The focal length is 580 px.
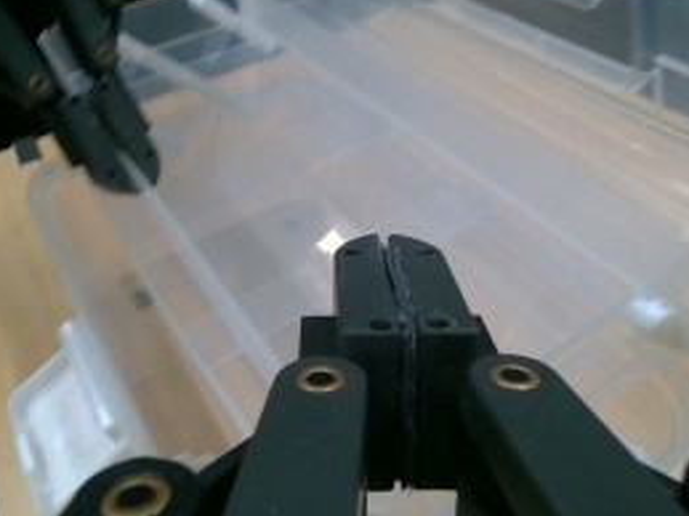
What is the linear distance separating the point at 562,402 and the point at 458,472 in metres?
0.020

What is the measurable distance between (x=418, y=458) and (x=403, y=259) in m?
0.034

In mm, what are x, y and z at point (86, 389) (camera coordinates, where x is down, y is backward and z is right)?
(53, -230, -103)

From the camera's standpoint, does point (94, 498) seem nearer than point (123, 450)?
Yes

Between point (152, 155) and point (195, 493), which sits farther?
point (152, 155)

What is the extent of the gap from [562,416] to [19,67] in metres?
0.188

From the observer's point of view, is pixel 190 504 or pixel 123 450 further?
pixel 123 450

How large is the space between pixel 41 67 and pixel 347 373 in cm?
16.7

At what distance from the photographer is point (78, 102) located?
190mm

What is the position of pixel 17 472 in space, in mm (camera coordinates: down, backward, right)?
(115, -310, -176)

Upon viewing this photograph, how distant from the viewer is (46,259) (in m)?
0.428

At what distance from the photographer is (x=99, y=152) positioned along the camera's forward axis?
7.68 inches

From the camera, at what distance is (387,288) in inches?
3.60

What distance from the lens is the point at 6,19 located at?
6.99 inches

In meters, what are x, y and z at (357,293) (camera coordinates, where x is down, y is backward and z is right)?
(0.006, -0.090, 0.002)

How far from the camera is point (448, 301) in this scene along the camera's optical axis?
86 mm

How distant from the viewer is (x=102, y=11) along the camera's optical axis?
20.0 cm

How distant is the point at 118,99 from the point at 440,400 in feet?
0.591

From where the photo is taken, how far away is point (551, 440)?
2.30 inches

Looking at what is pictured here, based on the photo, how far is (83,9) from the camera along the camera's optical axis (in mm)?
194

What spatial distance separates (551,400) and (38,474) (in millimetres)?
240
